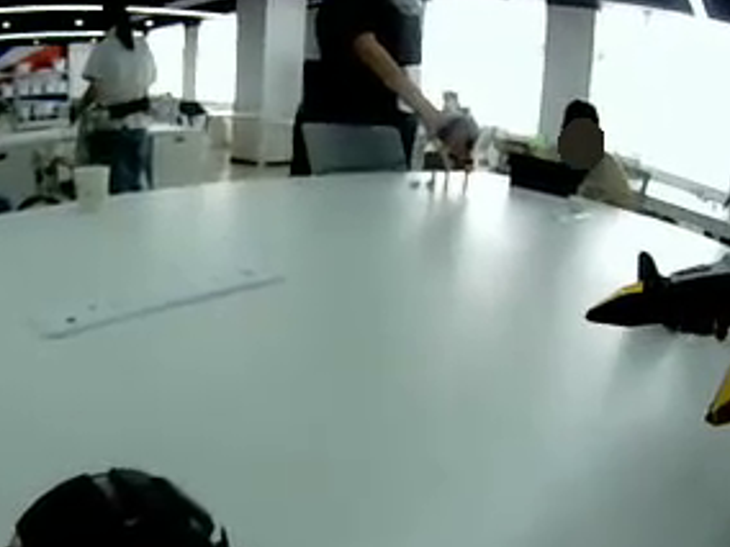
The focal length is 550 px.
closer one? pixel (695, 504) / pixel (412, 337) pixel (695, 504)
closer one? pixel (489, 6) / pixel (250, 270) pixel (250, 270)
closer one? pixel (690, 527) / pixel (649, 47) pixel (690, 527)
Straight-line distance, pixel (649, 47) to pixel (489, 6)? ~186 centimeters
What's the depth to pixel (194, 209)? ~103 centimeters
